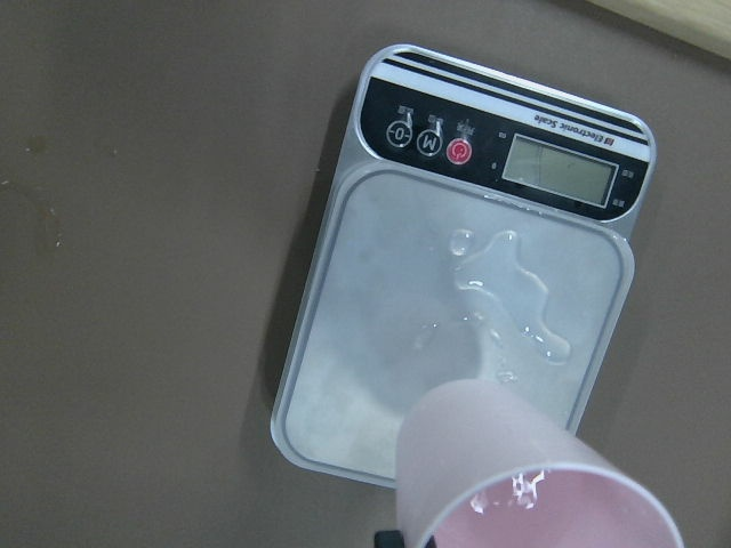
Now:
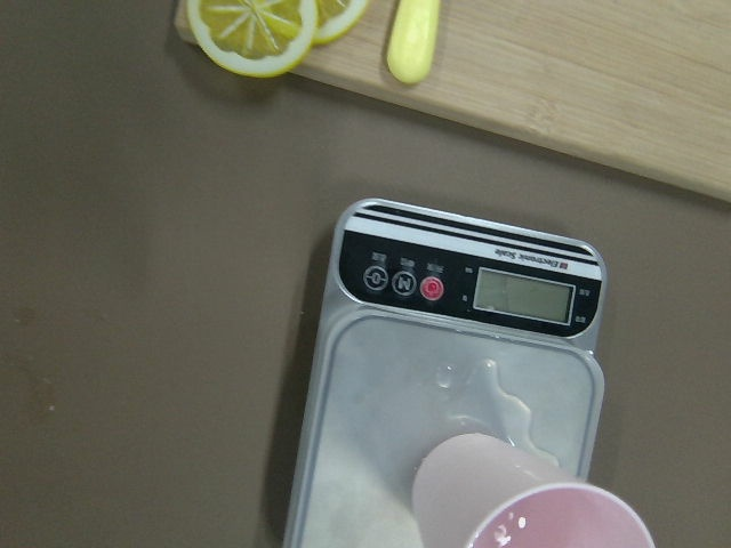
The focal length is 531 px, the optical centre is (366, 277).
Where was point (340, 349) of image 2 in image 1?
[352, 203]
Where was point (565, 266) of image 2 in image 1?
[611, 142]
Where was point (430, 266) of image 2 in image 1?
[460, 127]
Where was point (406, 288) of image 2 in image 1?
[430, 148]
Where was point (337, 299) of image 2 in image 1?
[354, 152]
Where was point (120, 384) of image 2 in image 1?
[128, 222]
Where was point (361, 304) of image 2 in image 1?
[380, 160]
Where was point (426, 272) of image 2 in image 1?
[455, 133]
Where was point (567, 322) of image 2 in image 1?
[603, 204]
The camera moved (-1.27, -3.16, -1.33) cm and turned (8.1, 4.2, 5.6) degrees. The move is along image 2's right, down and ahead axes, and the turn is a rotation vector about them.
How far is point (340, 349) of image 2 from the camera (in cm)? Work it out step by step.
In image 1: (352, 203)
Lens distortion: small
Corrected for the turn = (352, 203) rotated by (-8.1, -4.2, -5.6) degrees = (310, 282)
Shift in y = 282 - 349 = -67 px
Pixels from centre = 282 - 277 = 5 px
Depth = (focal length * move down - pixels from centre * move ahead) / shift = (531 * (-3.16) - 5 * (-1.33)) / (-67) = (-1677.96 - (-6.65)) / (-67) = -1671.31 / (-67) = 24.9 cm
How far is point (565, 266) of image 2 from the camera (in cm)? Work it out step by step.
In image 1: (611, 142)
Lens distortion: small
Corrected for the turn = (611, 142) rotated by (-8.1, -4.2, -5.6) degrees = (549, 202)
Shift in y = 202 - 266 = -64 px
Pixels from centre = 202 - 277 = -75 px
Depth = (focal length * move down - pixels from centre * move ahead) / shift = (531 * (-3.16) - (-75) * (-1.33)) / (-64) = (-1677.96 - 99.75) / (-64) = -1777.71 / (-64) = 27.8 cm
